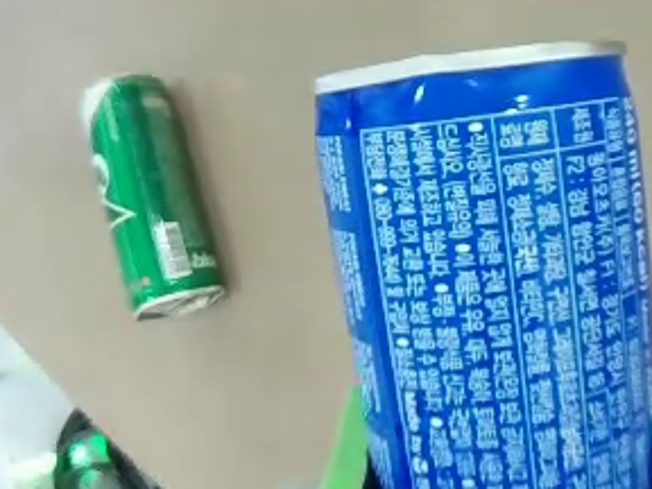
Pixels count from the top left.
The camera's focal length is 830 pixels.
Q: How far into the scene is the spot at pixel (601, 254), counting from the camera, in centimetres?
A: 10.5 cm, roughly.
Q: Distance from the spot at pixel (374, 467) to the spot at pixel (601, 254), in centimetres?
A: Estimated: 4.7 cm.
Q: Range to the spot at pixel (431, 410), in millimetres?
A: Around 110 mm.
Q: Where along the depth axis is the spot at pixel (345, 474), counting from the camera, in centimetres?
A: Approximately 12.6 cm.
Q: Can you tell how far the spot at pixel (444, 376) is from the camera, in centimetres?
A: About 10.9 cm.
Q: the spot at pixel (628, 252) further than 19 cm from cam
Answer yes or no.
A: No
